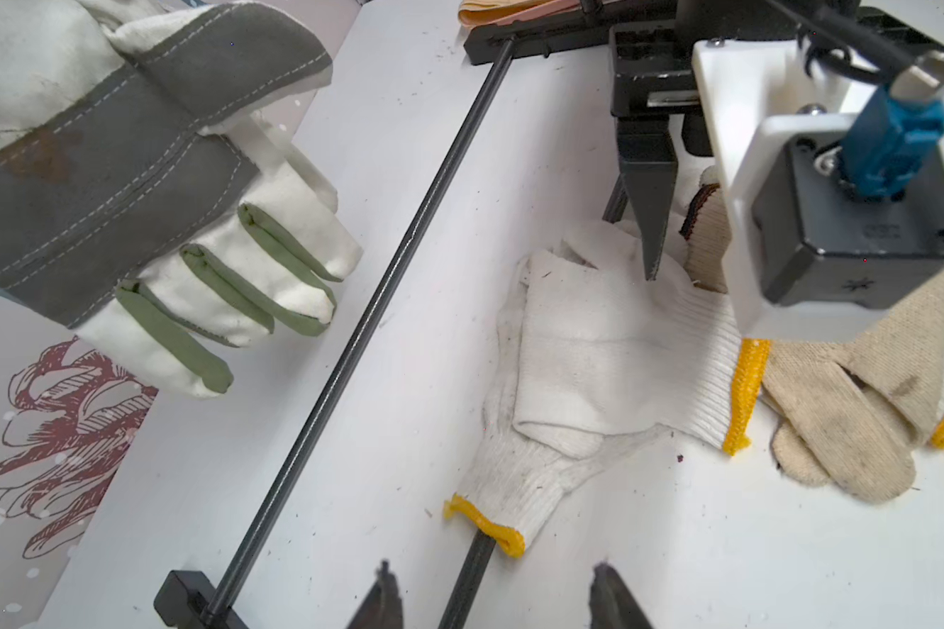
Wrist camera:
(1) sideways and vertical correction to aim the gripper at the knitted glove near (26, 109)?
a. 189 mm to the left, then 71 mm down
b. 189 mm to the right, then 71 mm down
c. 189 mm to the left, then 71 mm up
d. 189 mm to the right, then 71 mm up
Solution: c.
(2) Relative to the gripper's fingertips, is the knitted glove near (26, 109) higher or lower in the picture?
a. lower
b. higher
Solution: b.
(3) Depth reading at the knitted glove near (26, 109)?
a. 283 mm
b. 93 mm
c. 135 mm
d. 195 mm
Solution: d.
